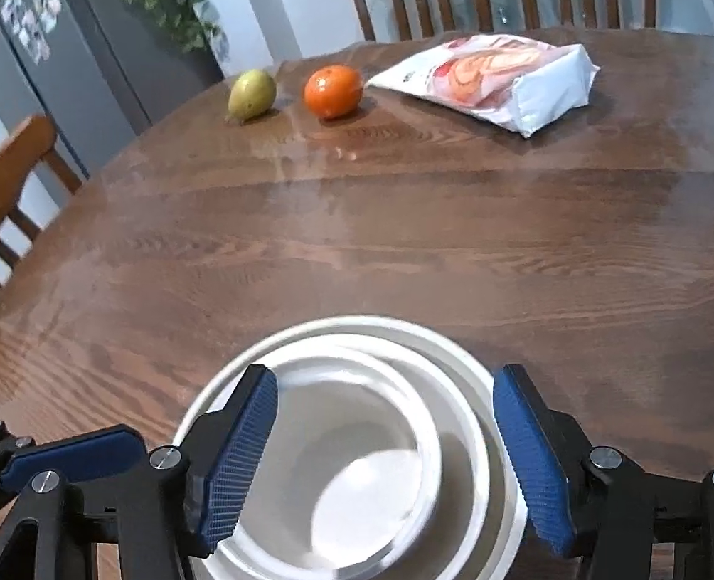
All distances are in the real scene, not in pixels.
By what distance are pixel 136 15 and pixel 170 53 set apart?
0.186 meters

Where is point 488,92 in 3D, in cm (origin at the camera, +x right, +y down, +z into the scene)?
(10.1, -15.2, 30.4)

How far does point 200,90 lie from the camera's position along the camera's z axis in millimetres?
1352

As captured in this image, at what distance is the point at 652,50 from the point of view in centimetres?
37.0

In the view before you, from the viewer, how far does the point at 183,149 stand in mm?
516

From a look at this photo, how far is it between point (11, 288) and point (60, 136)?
3.801 feet

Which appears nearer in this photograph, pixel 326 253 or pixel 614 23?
pixel 326 253

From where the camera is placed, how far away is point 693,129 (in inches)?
10.70

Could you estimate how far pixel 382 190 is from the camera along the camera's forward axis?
33.1 centimetres

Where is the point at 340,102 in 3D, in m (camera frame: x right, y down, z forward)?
(-0.019, -0.186, 0.409)

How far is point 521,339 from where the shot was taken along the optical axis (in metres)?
0.216

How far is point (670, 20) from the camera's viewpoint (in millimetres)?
879

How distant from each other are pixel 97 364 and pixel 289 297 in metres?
0.173

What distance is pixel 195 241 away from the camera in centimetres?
36.5

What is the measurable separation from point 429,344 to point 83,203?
57.1 cm

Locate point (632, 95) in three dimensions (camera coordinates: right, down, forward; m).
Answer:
(0.259, -0.182, 0.324)

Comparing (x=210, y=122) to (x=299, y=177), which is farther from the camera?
(x=210, y=122)

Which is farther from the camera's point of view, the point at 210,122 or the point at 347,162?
the point at 210,122

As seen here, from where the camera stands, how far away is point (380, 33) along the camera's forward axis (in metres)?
1.205

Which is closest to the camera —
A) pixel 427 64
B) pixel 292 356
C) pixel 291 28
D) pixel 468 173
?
pixel 292 356

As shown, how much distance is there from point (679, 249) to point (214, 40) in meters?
1.524

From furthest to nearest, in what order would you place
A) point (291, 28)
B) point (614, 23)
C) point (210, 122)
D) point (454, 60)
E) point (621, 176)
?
1. point (291, 28)
2. point (614, 23)
3. point (210, 122)
4. point (454, 60)
5. point (621, 176)

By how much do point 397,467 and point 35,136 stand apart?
780mm
